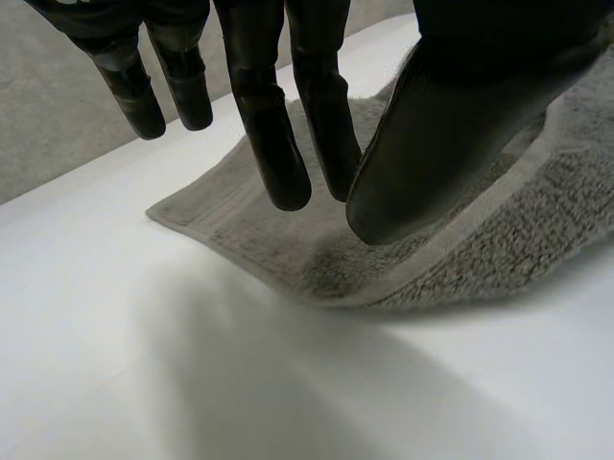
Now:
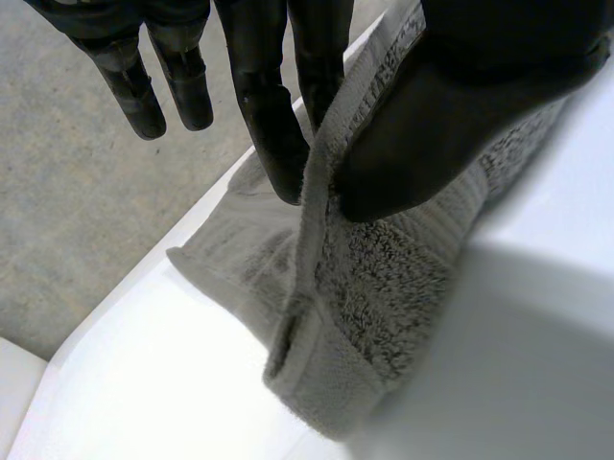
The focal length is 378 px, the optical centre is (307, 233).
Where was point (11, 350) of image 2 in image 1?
out of view
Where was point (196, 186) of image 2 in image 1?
[26, 178]
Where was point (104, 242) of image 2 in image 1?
out of view
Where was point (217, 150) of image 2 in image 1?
[62, 148]
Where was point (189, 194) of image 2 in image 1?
[14, 184]
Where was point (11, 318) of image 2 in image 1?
out of view
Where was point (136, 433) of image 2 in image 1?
out of view
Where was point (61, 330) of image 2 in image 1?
out of view
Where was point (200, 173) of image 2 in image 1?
[35, 166]
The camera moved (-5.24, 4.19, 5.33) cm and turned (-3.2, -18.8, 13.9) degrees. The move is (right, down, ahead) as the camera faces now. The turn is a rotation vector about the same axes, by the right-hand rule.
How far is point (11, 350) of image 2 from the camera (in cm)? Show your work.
Same point in image 1: out of view, so can't triangulate
Depth by eye ≈ 54.9 cm
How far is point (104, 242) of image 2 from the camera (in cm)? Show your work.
Same point in image 1: out of view, so can't triangulate
Depth by eye ≈ 59.4 cm
